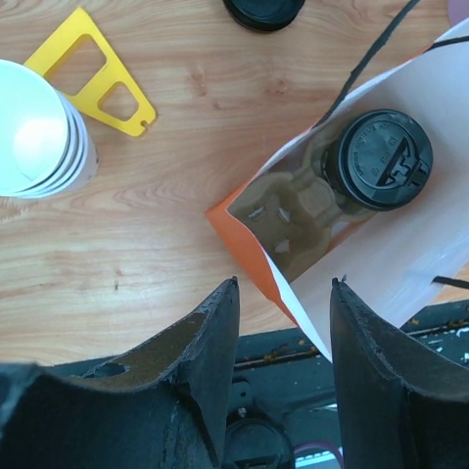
How far is the round black plastic lid at pixel (380,155) from my fingertips? 24.9 cm.
